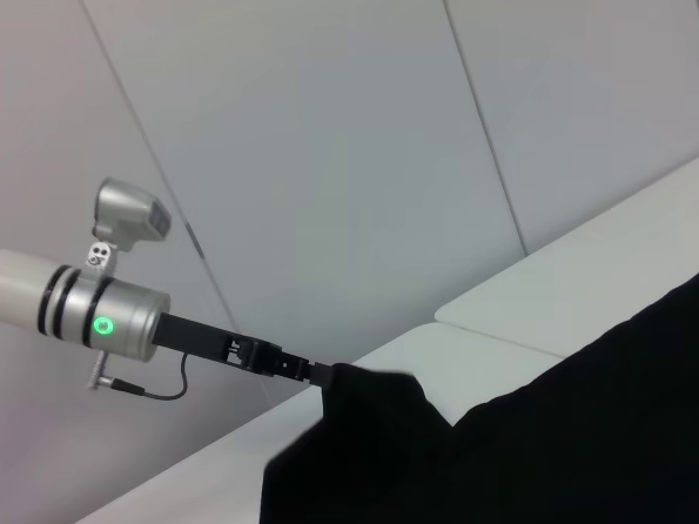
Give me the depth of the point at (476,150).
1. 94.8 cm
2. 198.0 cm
1.
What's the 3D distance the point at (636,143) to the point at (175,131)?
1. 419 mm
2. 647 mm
2.
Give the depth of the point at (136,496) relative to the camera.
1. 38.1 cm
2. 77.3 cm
2.
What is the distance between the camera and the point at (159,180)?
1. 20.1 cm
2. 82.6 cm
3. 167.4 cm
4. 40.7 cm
2.
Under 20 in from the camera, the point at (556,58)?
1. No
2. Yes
1.
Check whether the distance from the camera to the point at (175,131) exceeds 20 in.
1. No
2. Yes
2.
